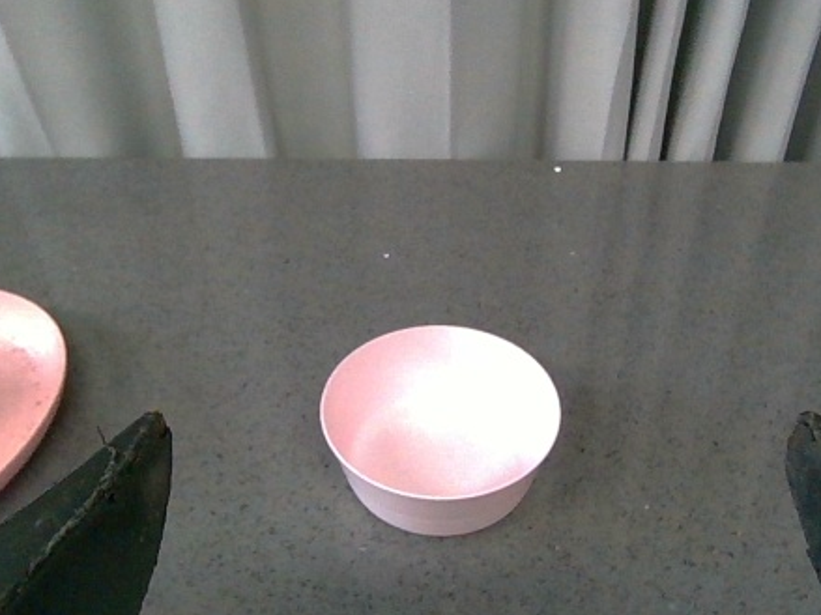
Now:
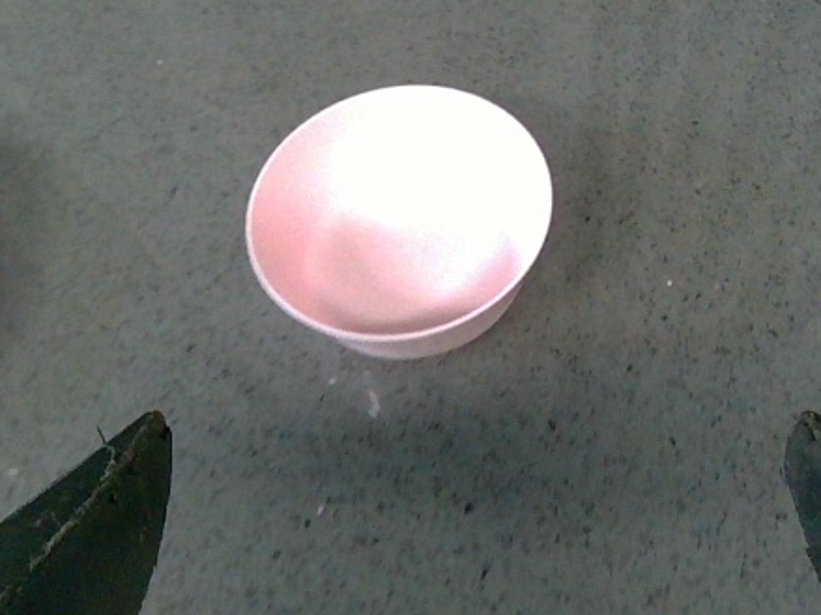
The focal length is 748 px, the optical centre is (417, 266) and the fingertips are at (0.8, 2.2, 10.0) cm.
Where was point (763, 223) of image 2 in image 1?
[722, 471]
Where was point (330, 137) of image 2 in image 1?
[392, 352]
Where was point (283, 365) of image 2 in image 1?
[322, 530]
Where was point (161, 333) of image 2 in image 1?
[219, 492]
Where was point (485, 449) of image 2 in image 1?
out of view
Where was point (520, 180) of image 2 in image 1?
[535, 406]
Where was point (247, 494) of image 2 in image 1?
out of view
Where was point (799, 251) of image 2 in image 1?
[750, 495]
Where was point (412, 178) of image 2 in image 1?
[448, 398]
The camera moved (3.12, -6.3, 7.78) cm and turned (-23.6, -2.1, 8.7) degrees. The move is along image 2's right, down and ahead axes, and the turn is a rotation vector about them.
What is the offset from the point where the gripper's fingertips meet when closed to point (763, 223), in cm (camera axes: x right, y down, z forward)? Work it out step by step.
In image 1: (722, 471)
Lens distortion: small
Without the rotation = (722, 471) rotated by (23.6, 2.1, -8.7) degrees = (754, 108)
Shift in y = 108 - 223 = -115 px
Pixels from centre = 108 - 266 = -158 px
Depth = (focal length × move down - pixels from centre × move ahead) / shift = (748 × (-6.3) - (-158) × 7.78) / (-115) = (-4712.4 - (-1229.24)) / (-115) = -3483.16 / (-115) = 30.3 cm
Right of the camera = (x - centre x) × depth / focal length = (763 - 417) × 30.3 / 748 = 14.0 cm
Down from the camera = (y - centre y) × depth / focal length = (223 - 266) × 30.3 / 748 = -1.7 cm
Offset = (right, down, depth) - fingertips = (14.0, -1.7, 30.3) - (0.8, 2.2, 10.0) = (13.2, -3.9, 20.3) cm
Is that point where the fingertips would close? no
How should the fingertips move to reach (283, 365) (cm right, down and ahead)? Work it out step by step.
In image 1: (322, 530)
Lens distortion: small
Without the rotation = (322, 530) rotated by (23.6, 2.1, -8.7) degrees = (370, 221)
Shift in y = 221 - 365 = -144 px
Pixels from centre = 221 - 266 = -45 px
Depth = (focal length × move down - pixels from centre × move ahead) / shift = (748 × (-6.3) - (-45) × 7.78) / (-144) = (-4712.4 - (-350.1)) / (-144) = -4362.3 / (-144) = 30.3 cm
Right of the camera = (x - centre x) × depth / focal length = (283 - 417) × 30.3 / 748 = -5.4 cm
Down from the camera = (y - centre y) × depth / focal length = (365 - 266) × 30.3 / 748 = 4.0 cm
Offset = (right, down, depth) - fingertips = (-5.4, 4.0, 30.3) - (0.8, 2.2, 10.0) = (-6.2, 1.8, 20.3) cm
Is that point where the fingertips would close? no
